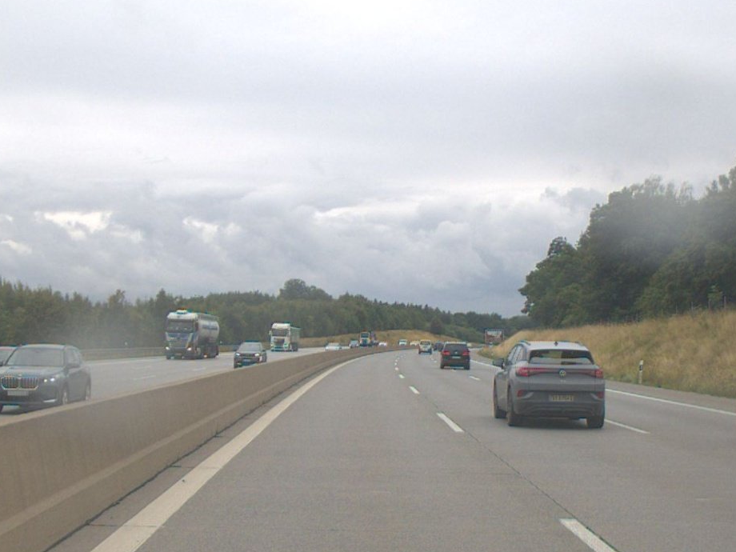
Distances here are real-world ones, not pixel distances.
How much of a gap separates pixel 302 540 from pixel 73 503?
6.03 feet

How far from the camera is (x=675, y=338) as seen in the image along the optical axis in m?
79.1

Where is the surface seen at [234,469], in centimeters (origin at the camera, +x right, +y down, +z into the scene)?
(-161, 222, 1545)

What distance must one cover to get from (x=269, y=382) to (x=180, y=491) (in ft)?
70.2

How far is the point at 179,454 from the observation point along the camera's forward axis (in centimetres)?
1632

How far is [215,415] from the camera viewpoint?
69.2 feet

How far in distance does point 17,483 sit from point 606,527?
5016 mm

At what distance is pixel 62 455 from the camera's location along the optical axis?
404 inches

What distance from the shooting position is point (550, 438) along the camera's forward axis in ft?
70.8

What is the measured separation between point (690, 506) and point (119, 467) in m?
5.57

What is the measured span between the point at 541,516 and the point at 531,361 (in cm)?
1138

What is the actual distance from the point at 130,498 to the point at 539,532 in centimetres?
411

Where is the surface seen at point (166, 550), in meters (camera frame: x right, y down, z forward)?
(-1.47, 1.91, 9.34)

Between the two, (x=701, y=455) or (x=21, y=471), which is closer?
(x=21, y=471)

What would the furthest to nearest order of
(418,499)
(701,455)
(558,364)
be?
(558,364)
(701,455)
(418,499)

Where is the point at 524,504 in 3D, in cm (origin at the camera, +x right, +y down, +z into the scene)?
(153, 213, 1253)

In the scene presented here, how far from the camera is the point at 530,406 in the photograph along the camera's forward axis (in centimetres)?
2290

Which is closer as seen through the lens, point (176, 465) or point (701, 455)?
point (176, 465)

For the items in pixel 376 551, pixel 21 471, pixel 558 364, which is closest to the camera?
pixel 21 471

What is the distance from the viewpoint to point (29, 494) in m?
9.06

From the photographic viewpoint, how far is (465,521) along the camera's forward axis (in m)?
11.3

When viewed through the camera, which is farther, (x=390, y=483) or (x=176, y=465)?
(x=176, y=465)

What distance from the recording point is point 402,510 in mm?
11912
